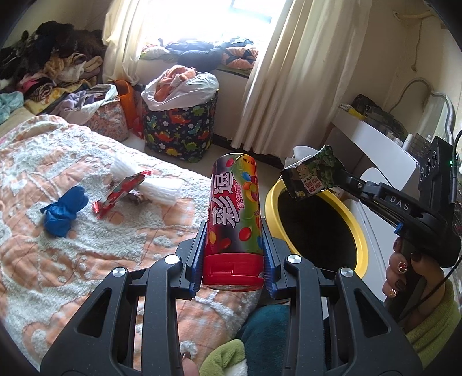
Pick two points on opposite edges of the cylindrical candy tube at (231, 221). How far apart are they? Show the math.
True span ≈ 3.2 cm
Endpoints: (207, 221), (260, 221)
Span in pixels = 260 - 207 = 53 px
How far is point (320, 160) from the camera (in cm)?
18.9
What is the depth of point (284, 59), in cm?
92.3
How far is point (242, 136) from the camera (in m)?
1.27
